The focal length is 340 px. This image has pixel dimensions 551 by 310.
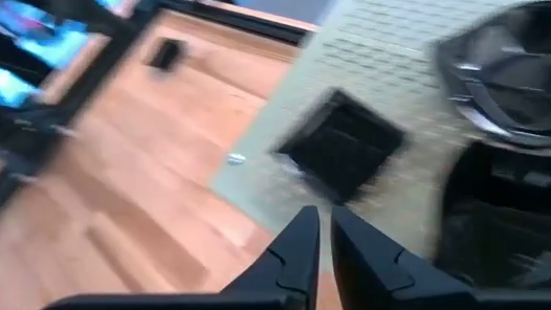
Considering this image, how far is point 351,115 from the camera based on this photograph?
215 mm

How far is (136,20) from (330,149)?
2.152 ft

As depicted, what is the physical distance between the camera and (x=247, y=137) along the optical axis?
10.54 inches

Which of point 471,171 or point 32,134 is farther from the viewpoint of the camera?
point 32,134

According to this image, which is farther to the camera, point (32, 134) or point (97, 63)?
point (97, 63)

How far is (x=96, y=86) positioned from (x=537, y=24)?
2.328ft

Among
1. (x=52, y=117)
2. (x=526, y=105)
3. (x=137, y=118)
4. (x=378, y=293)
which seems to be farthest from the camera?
(x=52, y=117)

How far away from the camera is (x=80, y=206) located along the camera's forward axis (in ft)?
1.829

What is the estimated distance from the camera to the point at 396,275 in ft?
0.200

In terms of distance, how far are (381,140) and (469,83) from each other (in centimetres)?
5.8

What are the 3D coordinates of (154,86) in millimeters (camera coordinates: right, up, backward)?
(-211, 120, -612)

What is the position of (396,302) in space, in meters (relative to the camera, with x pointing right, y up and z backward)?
(0.020, -0.024, -0.054)

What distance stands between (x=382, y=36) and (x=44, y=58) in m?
1.071

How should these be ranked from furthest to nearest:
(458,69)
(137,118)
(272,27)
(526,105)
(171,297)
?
(137,118)
(272,27)
(458,69)
(526,105)
(171,297)

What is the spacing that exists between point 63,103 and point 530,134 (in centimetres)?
77.1

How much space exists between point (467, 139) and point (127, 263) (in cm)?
44.3

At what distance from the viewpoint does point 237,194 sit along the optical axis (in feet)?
0.817

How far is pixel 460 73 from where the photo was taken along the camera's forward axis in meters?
0.190

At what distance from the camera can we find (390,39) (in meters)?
0.249

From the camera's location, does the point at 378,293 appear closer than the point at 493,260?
Yes

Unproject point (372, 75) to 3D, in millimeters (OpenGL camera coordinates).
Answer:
(70, 57, -242)

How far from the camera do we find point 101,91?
26.70 inches

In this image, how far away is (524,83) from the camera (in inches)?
6.78
